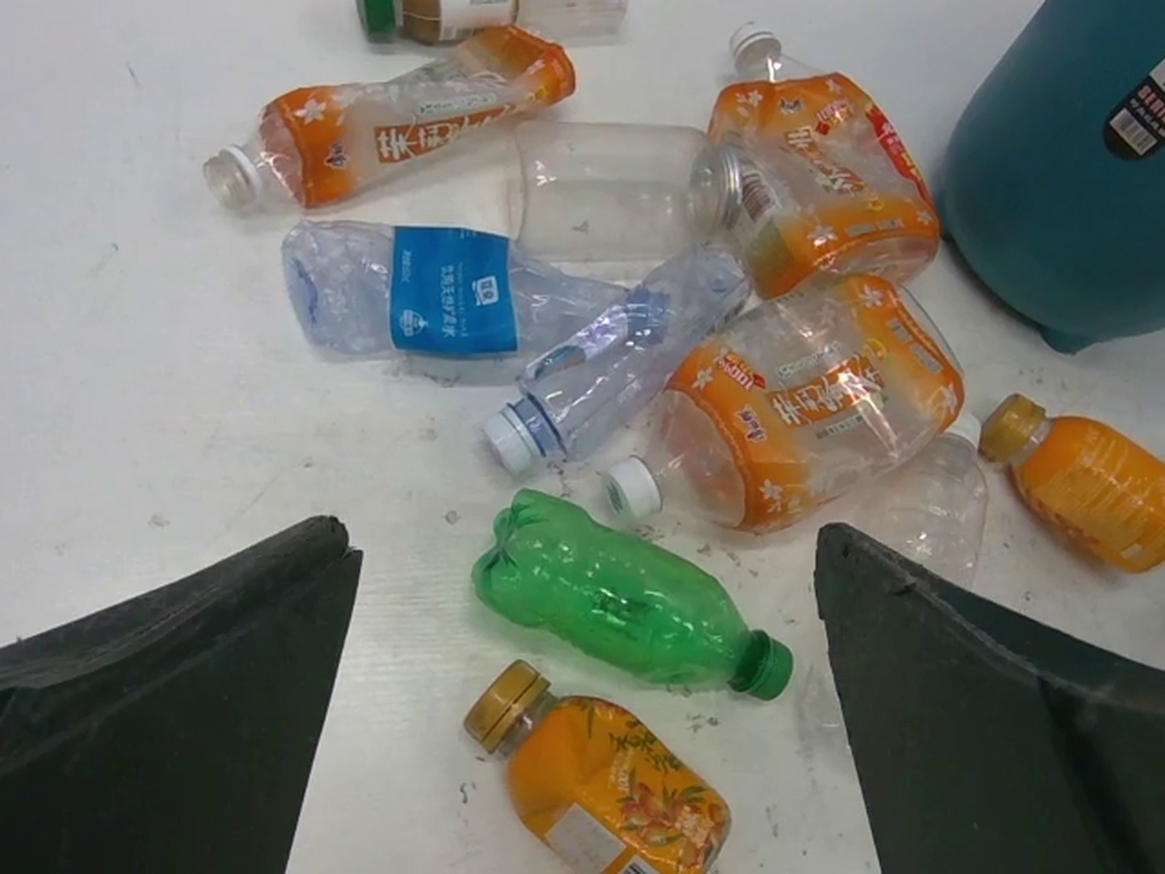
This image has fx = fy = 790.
Q: Hauling the small orange juice bottle at (1096, 483) over to the white-capped orange bottle at (812, 396), which side of the small orange juice bottle at (1096, 483) is the leading side, left or right?
A: left
Q: If this image had been mistakenly mirrored left-to-right, on which side of the small orange juice bottle at (1096, 483) would the green plastic bottle at (570, 578) appear, left or right?
A: right
Q: If a level laser beam moves upward across the image from its bottom, which of the green plastic bottle at (570, 578) or the white-capped orange bottle at (812, 396) does it cross first?
A: the green plastic bottle
Q: Using top-left origin pixel coordinates, which of the green plastic bottle at (570, 578) or the white-capped orange bottle at (812, 396) has the minimum vertical coordinate?
A: the white-capped orange bottle
Q: If the green plastic bottle at (570, 578) were packed so it is in the same image column as the white-capped orange bottle at (812, 396), would that mean pushing it right?
A: yes
